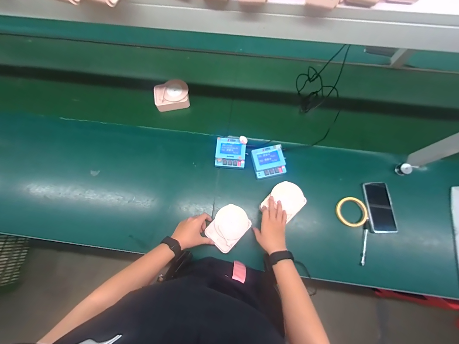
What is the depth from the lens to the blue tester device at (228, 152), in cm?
68.1
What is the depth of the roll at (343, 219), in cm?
64.5
